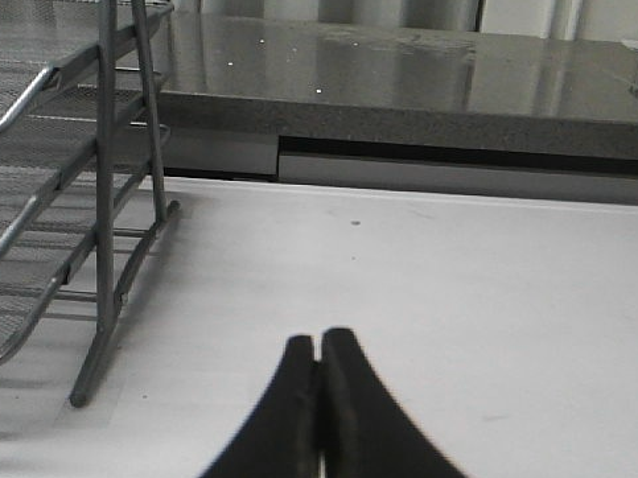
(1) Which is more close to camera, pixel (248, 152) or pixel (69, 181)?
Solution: pixel (69, 181)
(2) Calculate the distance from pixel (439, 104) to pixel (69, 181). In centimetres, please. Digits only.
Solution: 43.7
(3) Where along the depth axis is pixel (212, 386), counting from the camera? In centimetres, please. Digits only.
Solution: 40.8
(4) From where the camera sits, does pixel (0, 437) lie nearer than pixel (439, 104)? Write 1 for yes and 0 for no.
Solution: 1
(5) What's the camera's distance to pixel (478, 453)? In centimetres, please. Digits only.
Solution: 37.5
